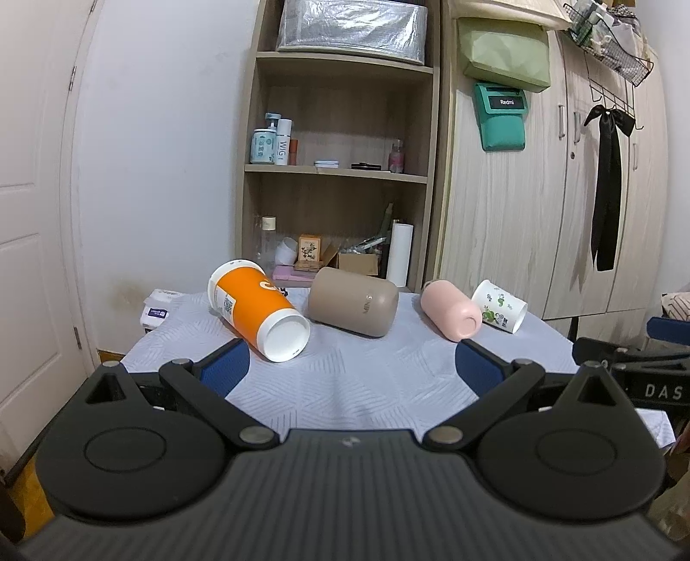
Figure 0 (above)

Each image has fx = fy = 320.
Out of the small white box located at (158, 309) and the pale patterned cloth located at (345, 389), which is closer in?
The pale patterned cloth.

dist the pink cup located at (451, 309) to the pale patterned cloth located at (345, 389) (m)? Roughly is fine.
0.19 m.

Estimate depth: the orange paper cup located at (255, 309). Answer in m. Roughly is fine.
0.33 m.

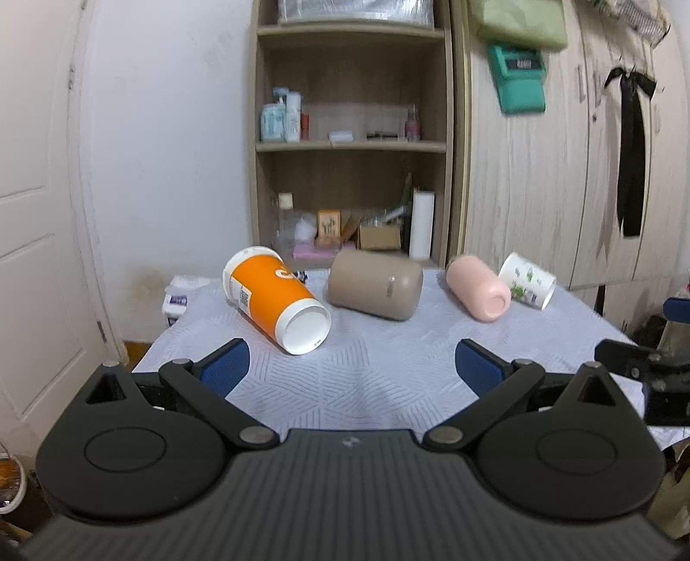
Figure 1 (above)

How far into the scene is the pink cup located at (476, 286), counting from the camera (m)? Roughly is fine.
0.38 m.

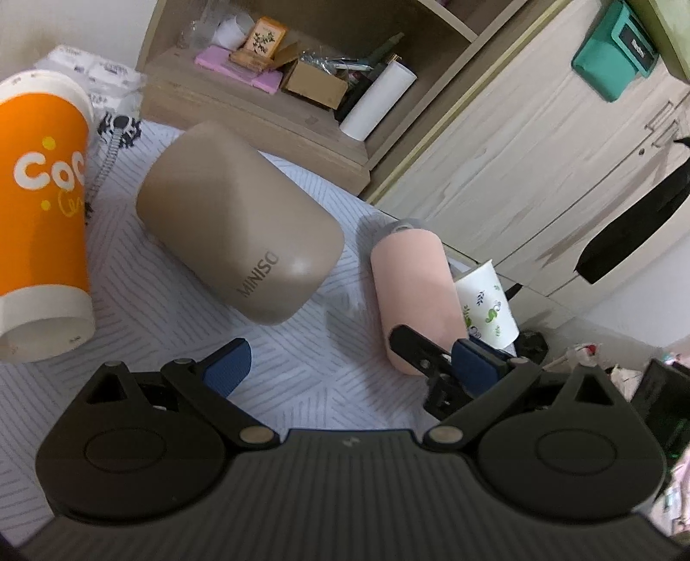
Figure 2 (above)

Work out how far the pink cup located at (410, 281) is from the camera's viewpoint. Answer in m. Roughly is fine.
0.22 m.

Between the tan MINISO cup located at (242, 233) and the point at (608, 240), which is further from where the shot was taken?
The point at (608, 240).

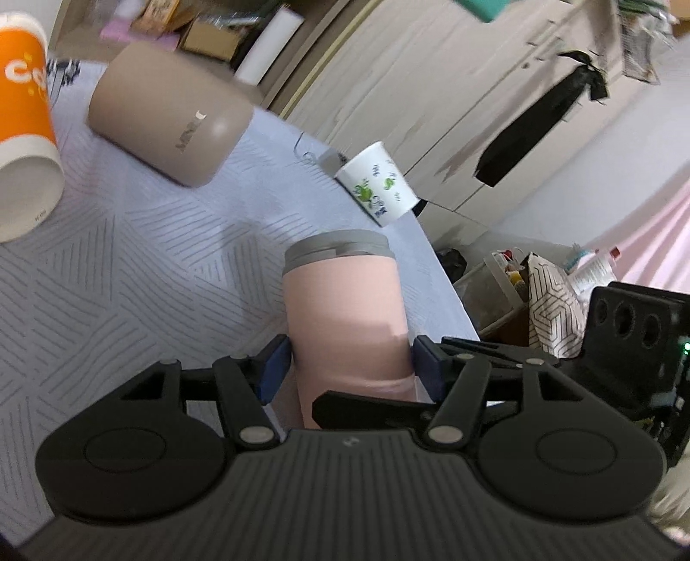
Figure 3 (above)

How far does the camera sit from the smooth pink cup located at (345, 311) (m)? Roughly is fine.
0.13 m.

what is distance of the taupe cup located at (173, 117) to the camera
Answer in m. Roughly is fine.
0.15 m.

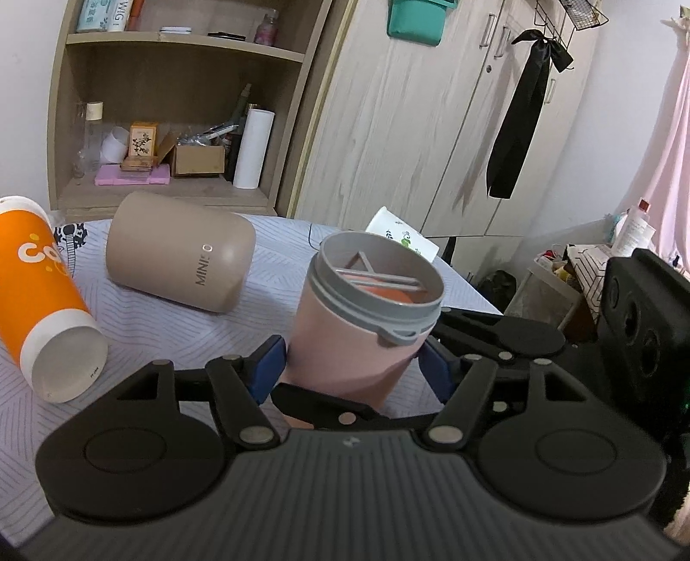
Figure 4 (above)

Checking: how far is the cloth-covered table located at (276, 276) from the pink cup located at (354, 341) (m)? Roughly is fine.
0.19 m.

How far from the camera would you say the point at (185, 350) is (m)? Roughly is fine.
0.19 m.

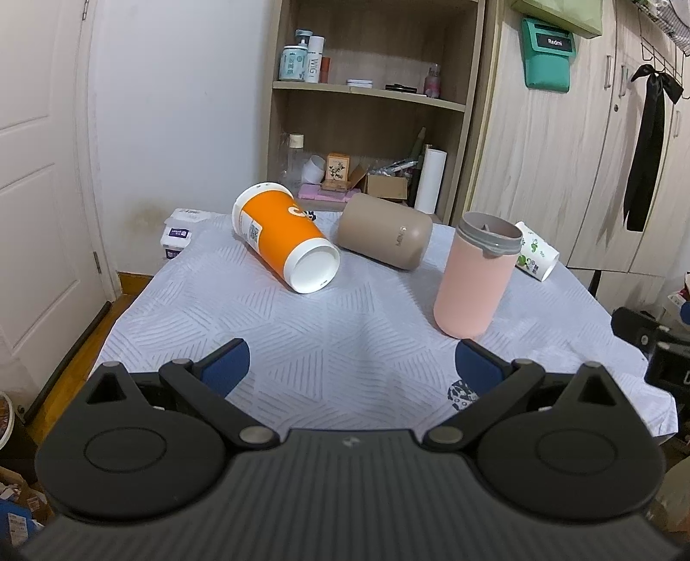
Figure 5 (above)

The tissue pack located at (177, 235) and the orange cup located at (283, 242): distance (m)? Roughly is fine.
0.72 m.

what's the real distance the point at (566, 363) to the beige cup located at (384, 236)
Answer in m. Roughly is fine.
0.25 m.

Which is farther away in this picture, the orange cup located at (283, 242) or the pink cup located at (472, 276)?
The orange cup.

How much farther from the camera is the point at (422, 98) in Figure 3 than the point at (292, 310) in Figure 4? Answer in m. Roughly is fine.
0.36 m.

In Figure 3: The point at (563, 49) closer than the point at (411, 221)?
No.

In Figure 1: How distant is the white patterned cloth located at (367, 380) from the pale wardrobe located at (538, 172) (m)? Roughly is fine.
0.69 m.

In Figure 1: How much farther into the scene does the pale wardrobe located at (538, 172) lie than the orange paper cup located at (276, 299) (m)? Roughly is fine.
0.36 m.

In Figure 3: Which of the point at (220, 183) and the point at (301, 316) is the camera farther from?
The point at (220, 183).

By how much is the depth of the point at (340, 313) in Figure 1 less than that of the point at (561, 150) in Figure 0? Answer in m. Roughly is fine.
0.32 m.

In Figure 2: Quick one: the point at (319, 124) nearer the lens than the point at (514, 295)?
Yes.

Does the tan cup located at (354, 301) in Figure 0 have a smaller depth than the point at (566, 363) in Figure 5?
No.

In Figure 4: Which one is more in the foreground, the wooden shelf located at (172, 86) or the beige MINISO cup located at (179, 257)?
The beige MINISO cup.

